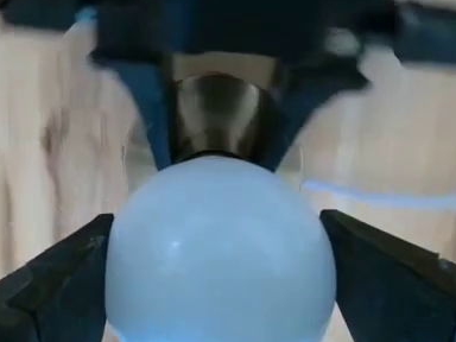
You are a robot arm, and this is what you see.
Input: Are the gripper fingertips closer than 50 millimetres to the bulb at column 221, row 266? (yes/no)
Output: yes
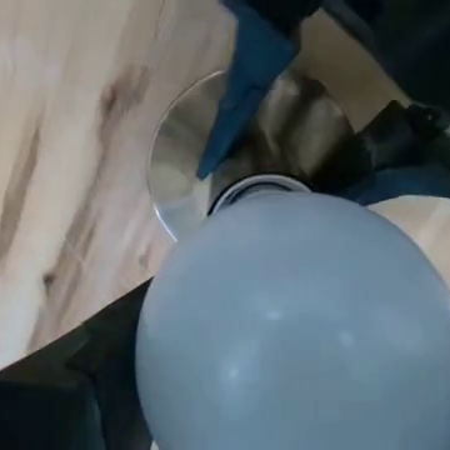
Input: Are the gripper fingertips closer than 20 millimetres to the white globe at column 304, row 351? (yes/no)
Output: no
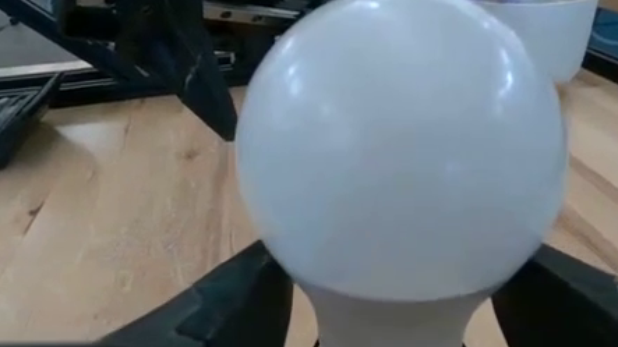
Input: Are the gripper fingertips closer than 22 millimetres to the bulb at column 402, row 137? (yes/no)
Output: no
